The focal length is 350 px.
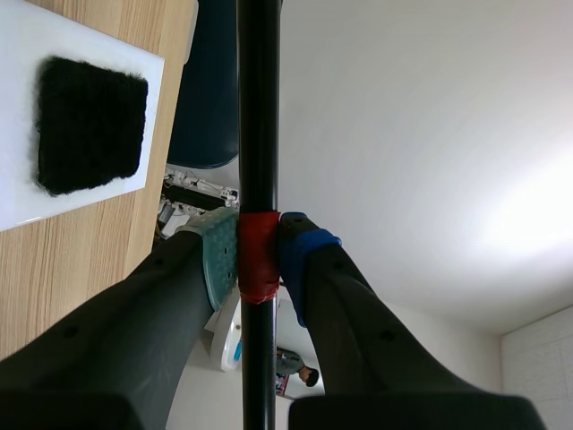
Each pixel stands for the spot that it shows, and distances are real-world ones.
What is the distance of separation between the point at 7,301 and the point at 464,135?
1471 millimetres

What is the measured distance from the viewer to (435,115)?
1334mm

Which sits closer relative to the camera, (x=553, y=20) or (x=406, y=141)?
(x=553, y=20)

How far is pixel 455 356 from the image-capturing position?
250.6 centimetres

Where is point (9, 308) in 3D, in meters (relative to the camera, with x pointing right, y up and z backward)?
(-0.247, -0.084, -0.302)

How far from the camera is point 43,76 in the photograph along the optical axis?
0.174m

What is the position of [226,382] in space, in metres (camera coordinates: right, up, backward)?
(-0.437, -1.116, -2.299)

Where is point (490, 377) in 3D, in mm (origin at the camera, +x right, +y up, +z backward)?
(1415, -1176, -2473)

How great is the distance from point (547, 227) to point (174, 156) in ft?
5.781

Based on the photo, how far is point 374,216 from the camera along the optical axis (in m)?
1.857

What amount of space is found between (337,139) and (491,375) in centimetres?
215.9

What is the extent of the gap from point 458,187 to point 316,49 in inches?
34.70

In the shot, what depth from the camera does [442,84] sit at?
48.86 inches

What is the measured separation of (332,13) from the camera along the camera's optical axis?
1.141 meters

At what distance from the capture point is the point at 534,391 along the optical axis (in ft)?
7.159

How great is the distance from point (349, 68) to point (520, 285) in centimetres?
167.4

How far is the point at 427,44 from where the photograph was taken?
1151 millimetres

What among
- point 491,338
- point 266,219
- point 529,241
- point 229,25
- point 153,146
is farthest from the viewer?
point 491,338

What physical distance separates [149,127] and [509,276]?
2235 mm

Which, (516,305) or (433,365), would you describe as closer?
(433,365)

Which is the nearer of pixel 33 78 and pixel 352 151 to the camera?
pixel 33 78

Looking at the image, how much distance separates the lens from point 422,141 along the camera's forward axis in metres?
1.434

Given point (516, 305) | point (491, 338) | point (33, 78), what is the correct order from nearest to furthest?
point (33, 78), point (516, 305), point (491, 338)
